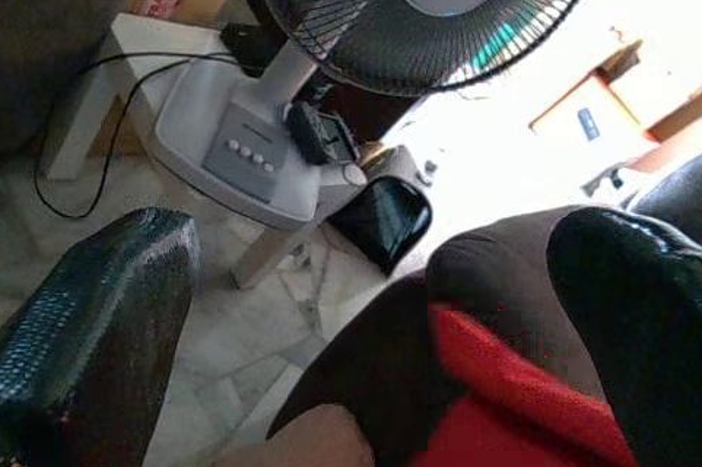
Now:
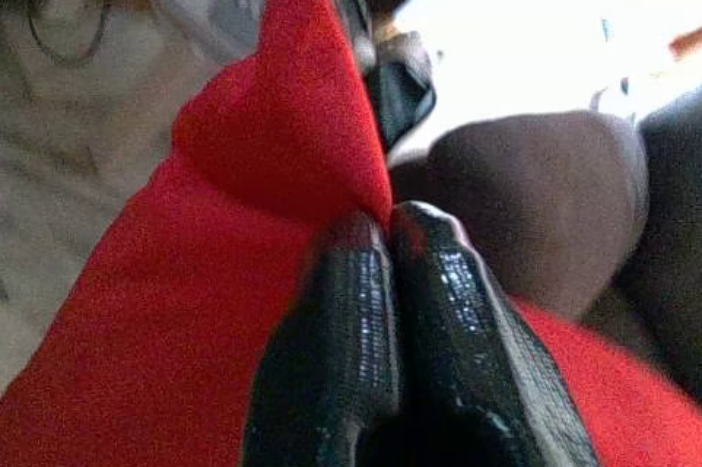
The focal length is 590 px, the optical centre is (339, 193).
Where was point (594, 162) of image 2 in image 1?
hidden
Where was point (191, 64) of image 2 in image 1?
[190, 209]
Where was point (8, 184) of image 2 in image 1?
hidden
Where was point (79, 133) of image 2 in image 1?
hidden
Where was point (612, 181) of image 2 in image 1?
hidden
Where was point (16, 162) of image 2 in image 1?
hidden
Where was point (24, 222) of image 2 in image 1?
hidden
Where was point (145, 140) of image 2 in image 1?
hidden
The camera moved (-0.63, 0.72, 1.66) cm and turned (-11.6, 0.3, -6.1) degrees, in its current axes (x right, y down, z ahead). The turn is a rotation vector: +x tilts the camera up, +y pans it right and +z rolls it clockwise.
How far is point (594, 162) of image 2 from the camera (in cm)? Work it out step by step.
Match in image 1: hidden, so can't triangulate
Depth: about 77.1 cm
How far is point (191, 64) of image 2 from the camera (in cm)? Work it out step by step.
Match in image 1: (190, 209)
Lens distortion: small
Corrected for the turn = (190, 209) rotated by (11.6, -0.3, 6.1) degrees = (190, 72)
Shift in y = 72 - 64 = 8 px, too small to triangulate
Depth: about 73.8 cm
